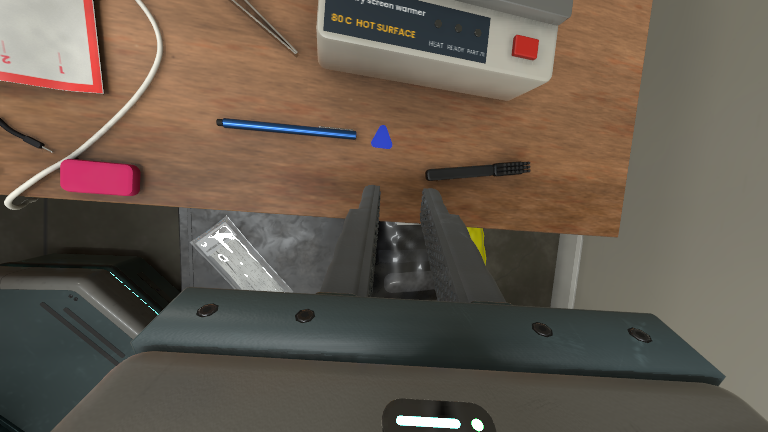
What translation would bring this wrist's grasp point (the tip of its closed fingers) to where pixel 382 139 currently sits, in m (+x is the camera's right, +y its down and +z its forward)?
(-0.013, -0.065, 0.074)

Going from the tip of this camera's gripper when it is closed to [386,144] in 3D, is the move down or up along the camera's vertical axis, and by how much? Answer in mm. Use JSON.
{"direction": "up", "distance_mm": 61}

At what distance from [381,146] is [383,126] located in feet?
0.06

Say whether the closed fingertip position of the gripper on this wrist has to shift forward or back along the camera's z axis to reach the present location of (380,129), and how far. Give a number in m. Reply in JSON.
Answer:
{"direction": "forward", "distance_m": 0.073}

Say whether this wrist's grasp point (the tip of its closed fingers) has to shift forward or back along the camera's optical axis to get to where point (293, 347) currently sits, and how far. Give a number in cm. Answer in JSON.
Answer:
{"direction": "back", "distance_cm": 14.5}

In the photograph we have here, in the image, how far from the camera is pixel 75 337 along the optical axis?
26.29 inches

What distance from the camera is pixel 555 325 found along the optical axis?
0.07 metres

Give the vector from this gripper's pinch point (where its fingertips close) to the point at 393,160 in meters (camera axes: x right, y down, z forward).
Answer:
(-0.002, -0.046, 0.079)

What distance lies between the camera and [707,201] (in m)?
0.77

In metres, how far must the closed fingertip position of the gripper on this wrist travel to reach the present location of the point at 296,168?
0.12

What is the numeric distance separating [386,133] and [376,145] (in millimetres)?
16

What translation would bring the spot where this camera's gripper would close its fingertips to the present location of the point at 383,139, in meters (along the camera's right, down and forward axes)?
(-0.012, -0.065, 0.075)

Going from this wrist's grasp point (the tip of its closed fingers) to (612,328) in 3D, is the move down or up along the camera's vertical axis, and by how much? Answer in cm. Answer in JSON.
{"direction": "down", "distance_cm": 3.8}

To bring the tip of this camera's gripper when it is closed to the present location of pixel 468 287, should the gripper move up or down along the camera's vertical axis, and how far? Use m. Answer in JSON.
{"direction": "down", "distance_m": 0.035}

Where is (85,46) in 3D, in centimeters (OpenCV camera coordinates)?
(-23.1, -13.1, 22.3)

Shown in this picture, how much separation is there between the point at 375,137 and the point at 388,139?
1.3 centimetres

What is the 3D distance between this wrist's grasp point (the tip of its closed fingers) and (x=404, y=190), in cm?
8.6

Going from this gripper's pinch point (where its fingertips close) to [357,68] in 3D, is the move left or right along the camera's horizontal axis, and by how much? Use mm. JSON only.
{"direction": "left", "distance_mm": 35}

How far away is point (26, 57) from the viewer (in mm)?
209

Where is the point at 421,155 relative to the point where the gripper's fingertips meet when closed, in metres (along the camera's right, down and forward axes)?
(0.026, -0.052, 0.085)
